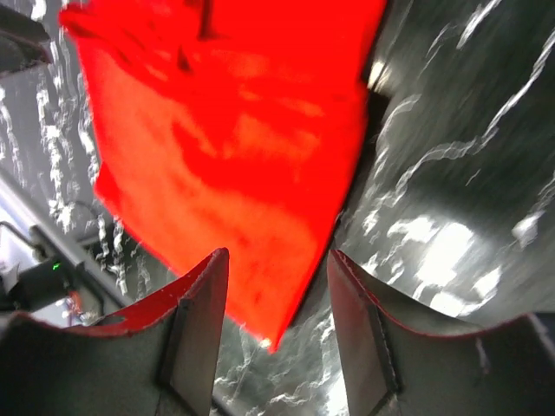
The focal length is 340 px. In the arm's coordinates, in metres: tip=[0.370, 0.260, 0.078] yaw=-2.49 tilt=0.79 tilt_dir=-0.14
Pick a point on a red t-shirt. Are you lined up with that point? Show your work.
Red t-shirt: pixel (234, 131)
Where the gripper would land if it went straight down: (335, 218)
Offset right in the picture ~ -0.069 m
Offset up in the picture ~ 0.045 m
Picture right, in the arm's axes = (cos(yaw), sin(yaw)) = (cos(-2.49), sin(-2.49)) = (-0.795, -0.606)
Picture up, in the arm's axes = (-sin(yaw), cos(yaw)) = (0.606, -0.795)
Move = offset right * picture right + offset up * picture up = -0.069 * (-0.795, -0.606) + 0.045 * (0.606, -0.795) = (0.082, 0.006) m
New position = tip + move = (0.370, 0.260) + (0.082, 0.006) = (0.452, 0.266) m
Distance to move = sqrt(0.082**2 + 0.006**2) = 0.082 m
Lined up (within 0.02 m)? 0.082 >= 0.02, so no
